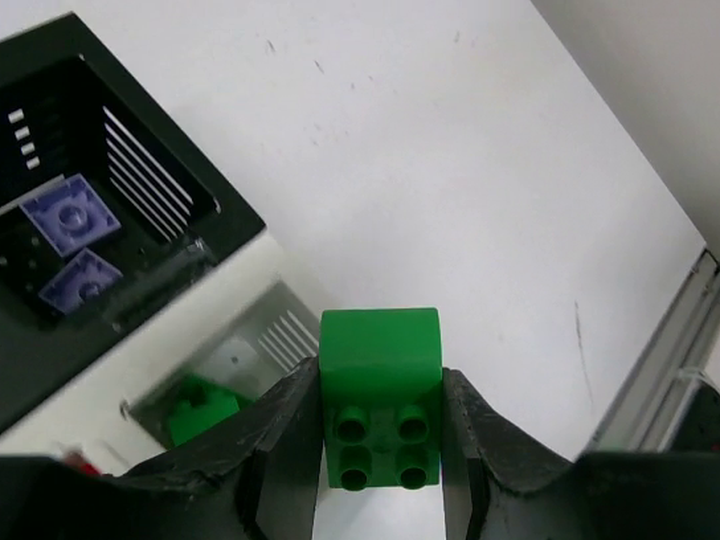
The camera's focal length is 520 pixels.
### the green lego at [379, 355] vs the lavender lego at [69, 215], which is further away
The lavender lego sits farther back.

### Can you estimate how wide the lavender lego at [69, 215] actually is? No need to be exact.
It's about 3 cm across.

